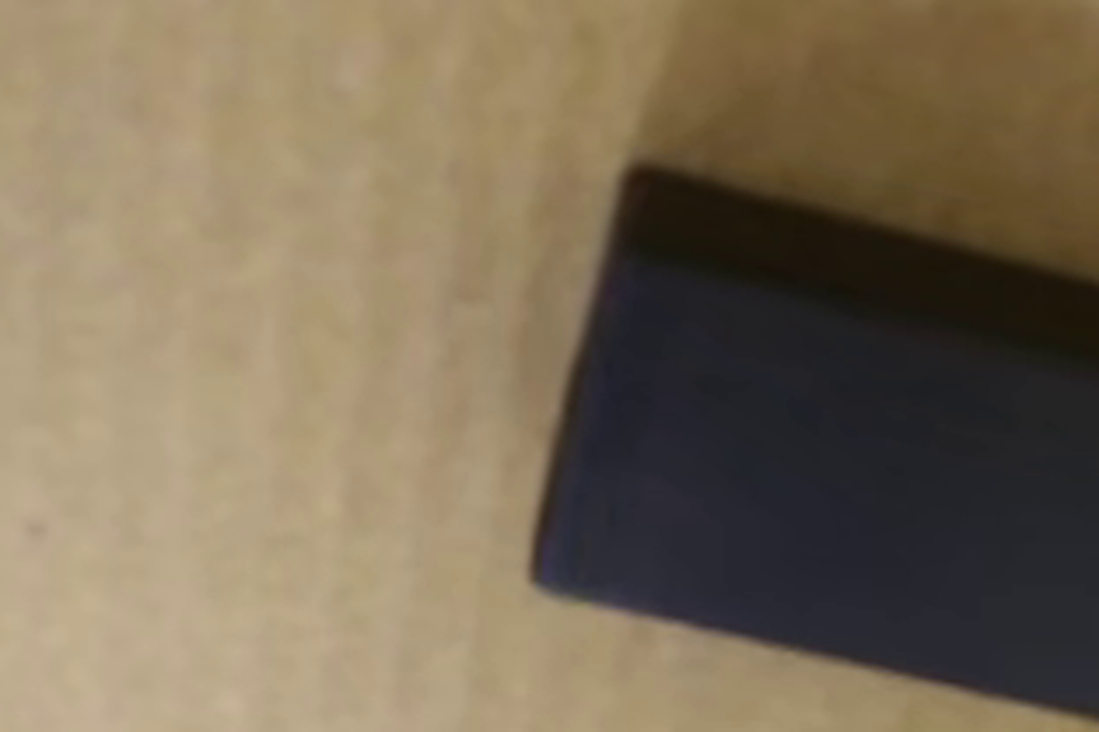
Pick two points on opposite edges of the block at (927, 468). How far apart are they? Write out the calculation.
Actual size: about 2.1 cm
Edge pixels: (875, 667), (983, 257)
Apparent size = sqrt((983 - 875)^2 + (667 - 257)^2) = 424 px
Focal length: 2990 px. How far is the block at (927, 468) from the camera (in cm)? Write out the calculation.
Distance from the camera = focal length * actual size / apparent size = 2990 * 2.1 / 424 = 14.8 cm
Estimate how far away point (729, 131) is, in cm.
14.6
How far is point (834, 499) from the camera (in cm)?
13.9
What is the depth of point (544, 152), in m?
0.146
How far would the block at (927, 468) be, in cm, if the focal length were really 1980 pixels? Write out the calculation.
Distance from the camera = focal length * actual size / apparent size = 1980 * 2.1 / 424 = 9.8 cm
